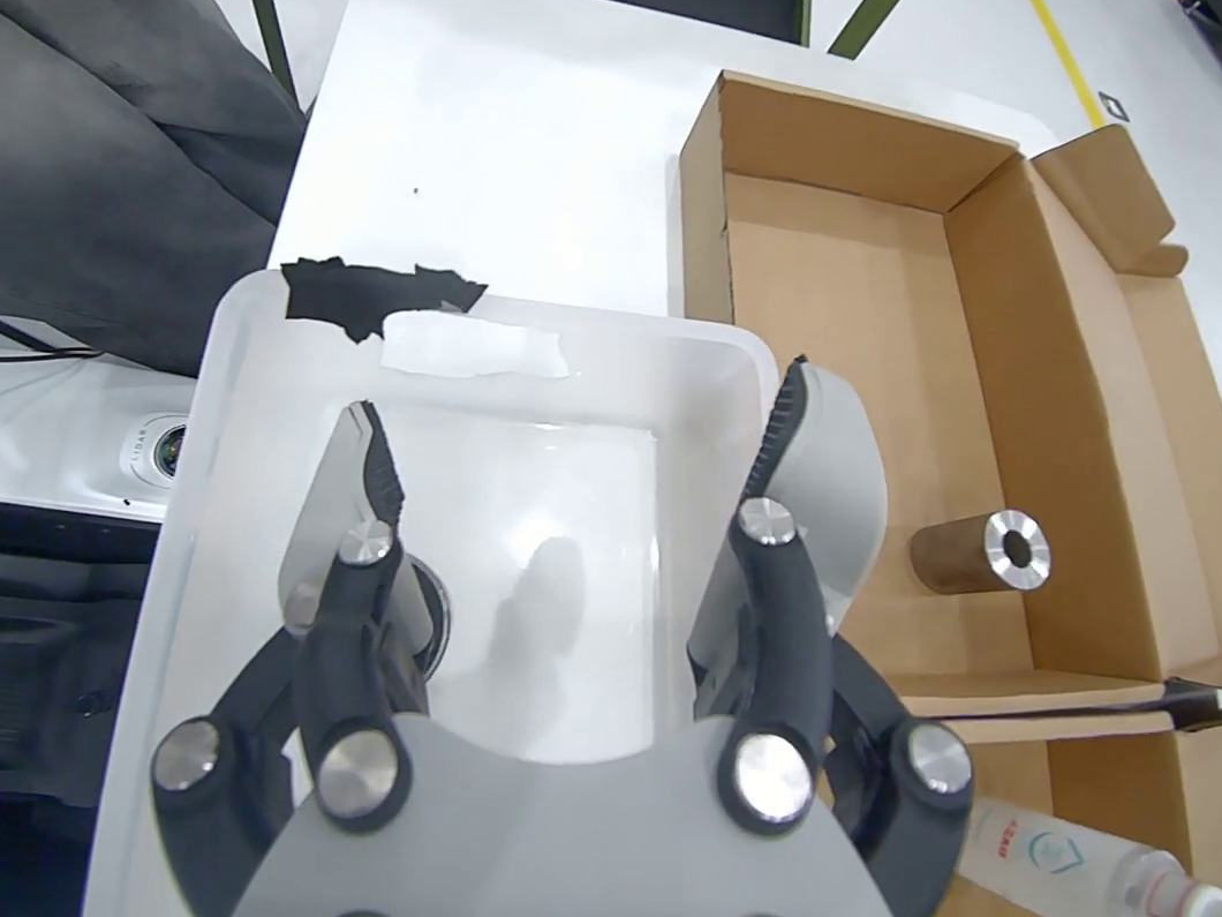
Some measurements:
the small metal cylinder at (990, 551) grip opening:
38 mm
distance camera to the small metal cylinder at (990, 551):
252 mm
